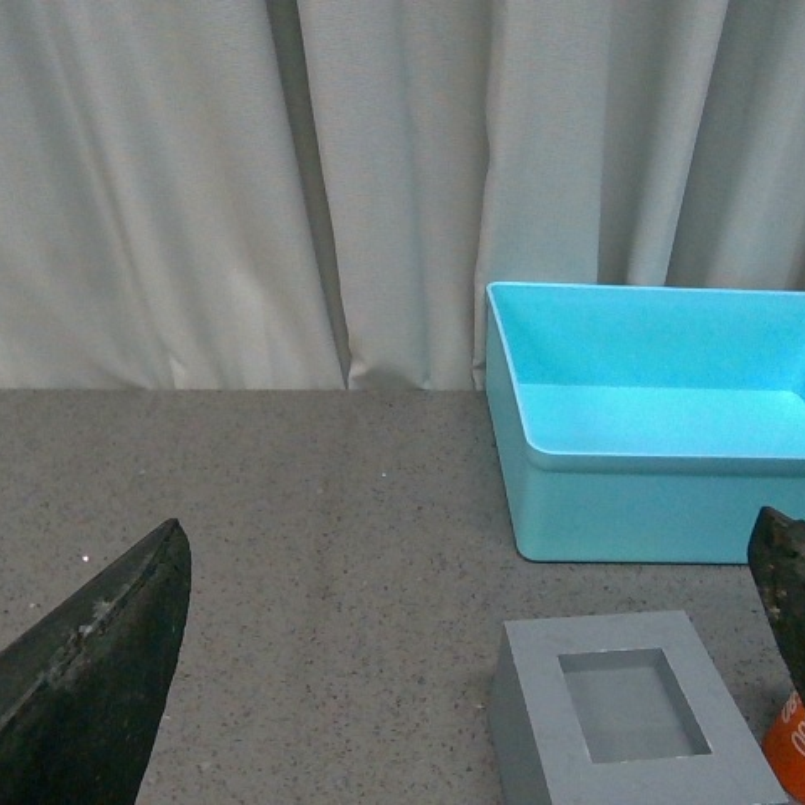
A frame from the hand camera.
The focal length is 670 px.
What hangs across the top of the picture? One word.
Curtain
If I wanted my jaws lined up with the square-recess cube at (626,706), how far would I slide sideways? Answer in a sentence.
Lining my fingers up with the square-recess cube at (626,706) takes a sideways move of 91 mm right.
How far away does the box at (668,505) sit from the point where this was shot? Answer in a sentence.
Along the camera's viewing axis, the box at (668,505) is 407 mm out.
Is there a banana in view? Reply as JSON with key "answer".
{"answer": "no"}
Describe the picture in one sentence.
An empty light-blue bin and a grey block with a square recess sit on a speckled grey surface in front of a pale curtain, with dark gripper fingers at both sides and part of an orange object at the lower right.
